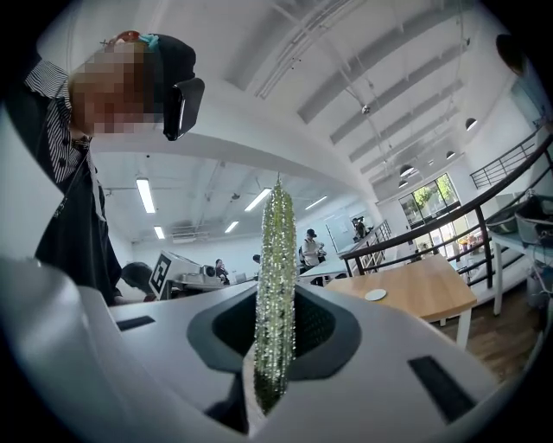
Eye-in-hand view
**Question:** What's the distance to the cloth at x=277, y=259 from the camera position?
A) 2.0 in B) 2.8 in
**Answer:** B) 2.8 in

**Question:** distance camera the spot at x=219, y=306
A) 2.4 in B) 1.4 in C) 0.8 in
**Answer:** A) 2.4 in

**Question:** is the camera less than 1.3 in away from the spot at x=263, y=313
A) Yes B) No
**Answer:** B) No

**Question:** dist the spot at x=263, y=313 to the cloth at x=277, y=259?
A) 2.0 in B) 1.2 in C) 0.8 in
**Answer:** B) 1.2 in

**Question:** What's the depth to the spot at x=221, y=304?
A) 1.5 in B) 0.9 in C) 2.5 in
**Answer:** C) 2.5 in

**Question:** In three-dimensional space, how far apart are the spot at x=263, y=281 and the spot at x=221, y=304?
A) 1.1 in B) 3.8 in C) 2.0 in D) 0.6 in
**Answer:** A) 1.1 in

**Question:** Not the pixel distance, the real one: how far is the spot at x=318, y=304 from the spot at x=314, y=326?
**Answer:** 0.6 in.

